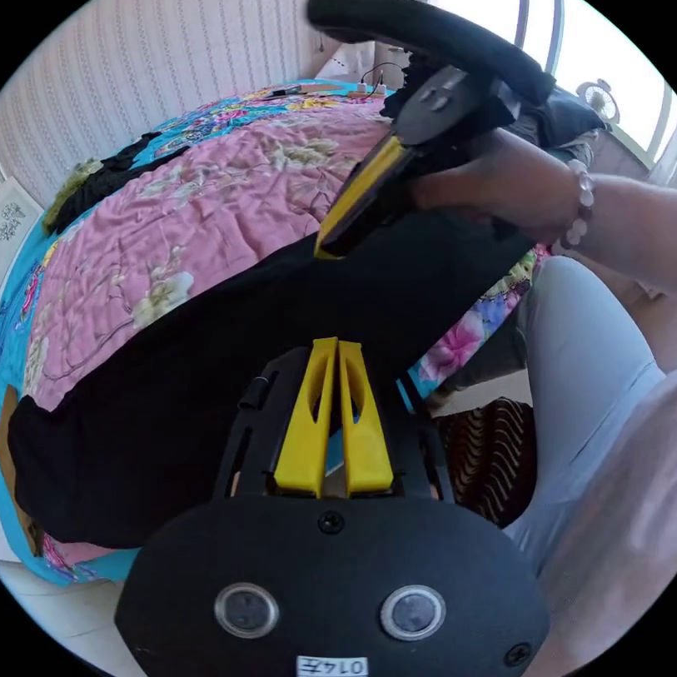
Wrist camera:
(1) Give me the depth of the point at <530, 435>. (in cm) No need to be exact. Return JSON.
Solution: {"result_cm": 22}
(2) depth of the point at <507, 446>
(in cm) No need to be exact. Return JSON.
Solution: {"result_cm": 23}
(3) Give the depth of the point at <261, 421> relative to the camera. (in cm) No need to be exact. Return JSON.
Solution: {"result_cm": 8}
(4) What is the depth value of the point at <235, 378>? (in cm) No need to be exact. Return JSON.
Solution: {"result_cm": 21}
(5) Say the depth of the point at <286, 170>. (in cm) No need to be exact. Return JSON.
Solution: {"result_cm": 39}
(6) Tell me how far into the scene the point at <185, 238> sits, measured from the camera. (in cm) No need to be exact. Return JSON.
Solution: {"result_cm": 32}
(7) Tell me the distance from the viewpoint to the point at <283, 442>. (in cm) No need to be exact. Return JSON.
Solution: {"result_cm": 7}
